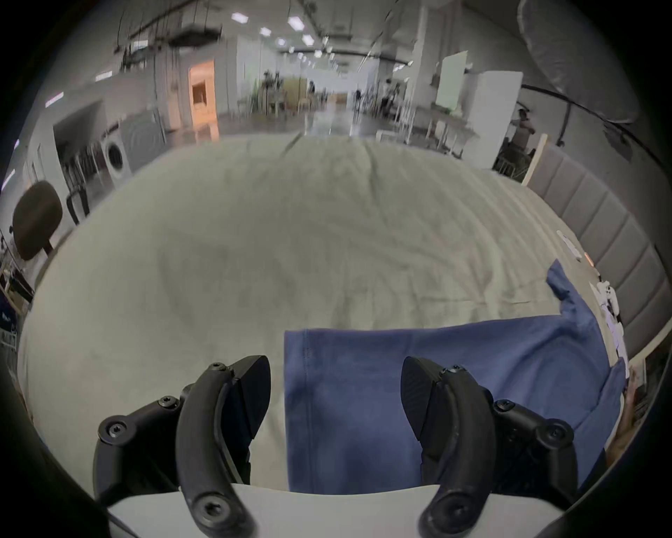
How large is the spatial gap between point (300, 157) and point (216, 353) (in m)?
0.447

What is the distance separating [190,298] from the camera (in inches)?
6.22

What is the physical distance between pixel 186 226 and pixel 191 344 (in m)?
0.183

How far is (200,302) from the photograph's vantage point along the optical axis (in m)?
0.157

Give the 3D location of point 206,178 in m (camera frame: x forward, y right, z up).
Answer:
(0.334, -0.275, 0.194)

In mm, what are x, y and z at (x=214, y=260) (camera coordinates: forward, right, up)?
(193, -134, 11)

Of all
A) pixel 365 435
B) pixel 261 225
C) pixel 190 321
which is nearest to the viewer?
pixel 365 435

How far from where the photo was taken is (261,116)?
154.68 inches

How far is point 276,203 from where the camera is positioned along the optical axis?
0.904 feet

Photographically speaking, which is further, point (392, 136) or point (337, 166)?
point (392, 136)

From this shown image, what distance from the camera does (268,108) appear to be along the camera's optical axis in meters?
4.055

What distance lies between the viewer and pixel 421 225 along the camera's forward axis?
280mm

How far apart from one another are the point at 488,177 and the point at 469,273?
74.8 centimetres

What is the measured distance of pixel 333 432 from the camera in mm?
104

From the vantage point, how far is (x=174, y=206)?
26.0 centimetres

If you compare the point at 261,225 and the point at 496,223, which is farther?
the point at 496,223

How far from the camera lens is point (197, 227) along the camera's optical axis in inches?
8.94

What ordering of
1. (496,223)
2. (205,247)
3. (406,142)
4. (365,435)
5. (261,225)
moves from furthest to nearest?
(406,142), (496,223), (261,225), (205,247), (365,435)

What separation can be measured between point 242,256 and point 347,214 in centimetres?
15.2

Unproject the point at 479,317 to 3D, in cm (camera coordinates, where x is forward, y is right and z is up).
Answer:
(18.1, 16.0, -5.3)

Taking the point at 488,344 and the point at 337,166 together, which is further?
the point at 337,166

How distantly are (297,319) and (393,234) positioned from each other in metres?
0.169

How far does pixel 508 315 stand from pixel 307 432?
0.256 m
